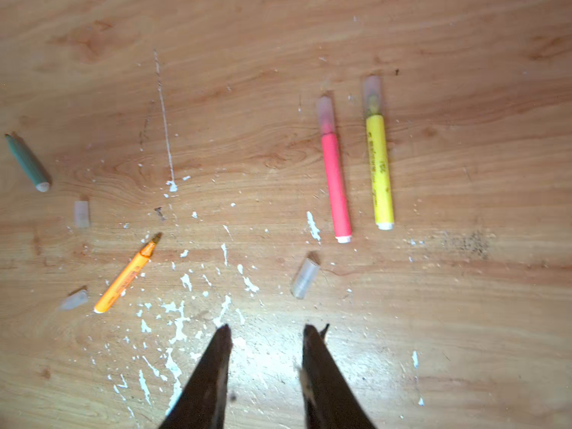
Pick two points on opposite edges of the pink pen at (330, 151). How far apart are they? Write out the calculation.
True size ≈ 13.7 cm
Opposite edges: (322, 96), (344, 243)
Size in the image = √((344 - 322)² + (243 - 96)²) = 149 px
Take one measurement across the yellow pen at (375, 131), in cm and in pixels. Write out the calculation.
True size ≈ 13.7 cm
Opposite edges: (370, 76), (385, 230)
Size in the image = √((385 - 370)² + (230 - 76)²) = 155 px
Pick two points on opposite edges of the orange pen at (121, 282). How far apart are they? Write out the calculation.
True size ≈ 12.5 cm
Opposite edges: (97, 312), (161, 234)
Size in the image = √((161 - 97)² + (312 - 234)²) = 101 px
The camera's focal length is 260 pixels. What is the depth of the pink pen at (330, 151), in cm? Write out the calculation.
Depth = focal length × true size / size in the image = 260 × 13.7 / 149 = 23.9 cm
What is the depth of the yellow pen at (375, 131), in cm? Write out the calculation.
Depth = focal length × true size / size in the image = 260 × 13.7 / 155 = 23.0 cm
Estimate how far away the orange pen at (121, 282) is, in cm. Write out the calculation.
Depth = focal length × true size / size in the image = 260 × 12.5 / 101 = 32.2 cm
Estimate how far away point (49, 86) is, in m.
0.389
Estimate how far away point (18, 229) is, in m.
0.389
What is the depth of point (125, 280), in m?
0.311
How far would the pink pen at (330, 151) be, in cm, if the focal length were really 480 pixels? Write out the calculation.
Depth = focal length × true size / size in the image = 480 × 13.7 / 149 = 44.1 cm
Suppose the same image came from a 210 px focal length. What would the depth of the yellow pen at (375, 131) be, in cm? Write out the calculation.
Depth = focal length × true size / size in the image = 210 × 13.7 / 155 = 18.6 cm
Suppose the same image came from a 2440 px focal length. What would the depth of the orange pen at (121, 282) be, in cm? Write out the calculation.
Depth = focal length × true size / size in the image = 2440 × 12.5 / 101 = 302.0 cm
